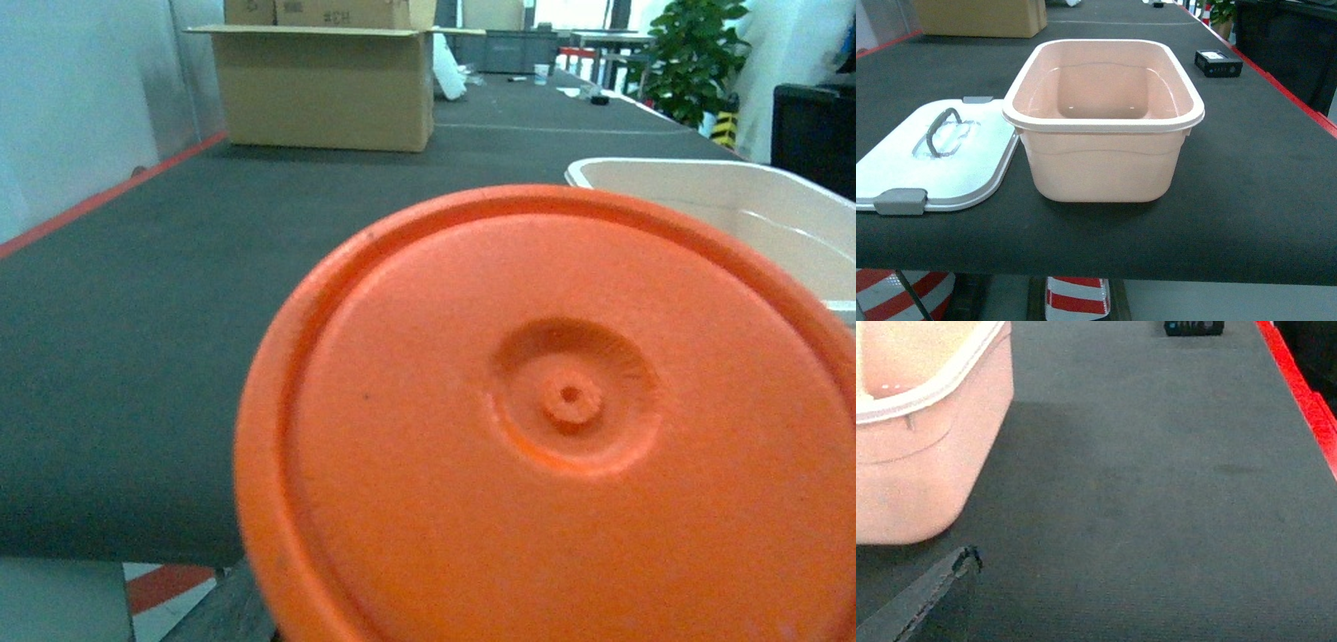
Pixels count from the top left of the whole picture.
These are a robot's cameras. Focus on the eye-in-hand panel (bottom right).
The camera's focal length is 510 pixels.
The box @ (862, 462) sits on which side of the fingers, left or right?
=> Should be left.
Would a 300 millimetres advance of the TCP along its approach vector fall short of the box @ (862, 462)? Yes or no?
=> No.
